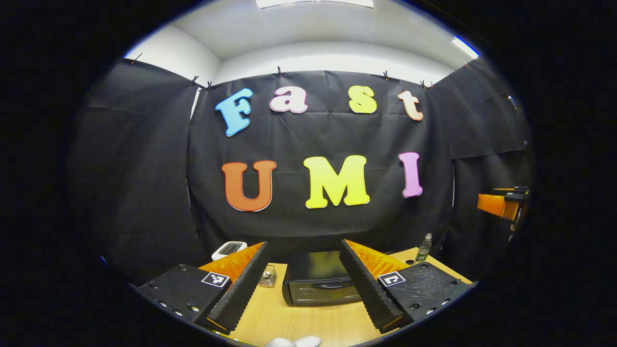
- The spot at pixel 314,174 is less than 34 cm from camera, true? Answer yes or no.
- no
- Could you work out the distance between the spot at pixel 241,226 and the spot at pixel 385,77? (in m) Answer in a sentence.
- The direct distance between the spot at pixel 241,226 and the spot at pixel 385,77 works out to 1.453 m.
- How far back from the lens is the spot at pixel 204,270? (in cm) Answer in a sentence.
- The spot at pixel 204,270 has a depth from the camera of 6.5 cm.
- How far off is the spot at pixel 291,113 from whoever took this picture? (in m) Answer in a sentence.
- The distance between the lens and the spot at pixel 291,113 is 0.802 m.
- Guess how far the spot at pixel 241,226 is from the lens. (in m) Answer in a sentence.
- The distance from the camera to the spot at pixel 241,226 is 0.711 m.
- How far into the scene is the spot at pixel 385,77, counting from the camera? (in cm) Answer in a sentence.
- The z-distance from the camera to the spot at pixel 385,77 is 79.1 cm.
